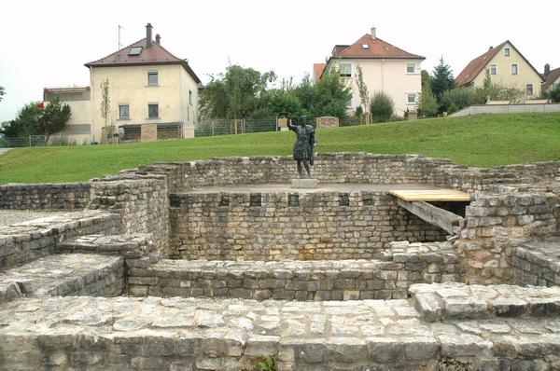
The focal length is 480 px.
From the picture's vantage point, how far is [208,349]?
3617mm

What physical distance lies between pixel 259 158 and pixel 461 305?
17.3 m

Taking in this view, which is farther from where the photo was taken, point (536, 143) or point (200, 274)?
point (536, 143)

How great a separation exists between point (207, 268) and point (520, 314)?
389 centimetres

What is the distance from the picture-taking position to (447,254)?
7.09 meters

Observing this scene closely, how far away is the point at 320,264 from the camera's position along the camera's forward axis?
6.71m

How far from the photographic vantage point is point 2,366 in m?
3.72

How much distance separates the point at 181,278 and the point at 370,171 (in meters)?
15.5

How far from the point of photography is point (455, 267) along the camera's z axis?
705cm

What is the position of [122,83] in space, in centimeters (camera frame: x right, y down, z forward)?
(-1412, -918, 4322)

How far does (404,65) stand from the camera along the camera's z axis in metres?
49.0

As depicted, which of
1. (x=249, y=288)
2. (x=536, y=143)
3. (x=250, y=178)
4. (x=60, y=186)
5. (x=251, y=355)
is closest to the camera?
(x=251, y=355)

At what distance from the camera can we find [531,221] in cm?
716

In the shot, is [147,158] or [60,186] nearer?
[60,186]

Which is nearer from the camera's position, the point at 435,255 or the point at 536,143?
the point at 435,255

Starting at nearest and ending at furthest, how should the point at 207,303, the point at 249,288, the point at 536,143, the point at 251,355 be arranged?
the point at 251,355 → the point at 207,303 → the point at 249,288 → the point at 536,143

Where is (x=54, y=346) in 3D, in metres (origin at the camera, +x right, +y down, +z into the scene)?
(-1.73, 1.23, 3.69)

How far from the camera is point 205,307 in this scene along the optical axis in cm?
422

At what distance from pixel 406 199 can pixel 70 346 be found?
10162 mm

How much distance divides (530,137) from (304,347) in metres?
27.1

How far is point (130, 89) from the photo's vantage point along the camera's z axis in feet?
142

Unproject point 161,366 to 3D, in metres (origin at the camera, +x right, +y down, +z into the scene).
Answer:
(-0.90, 1.38, 3.65)

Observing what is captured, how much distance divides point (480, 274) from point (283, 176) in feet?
47.3
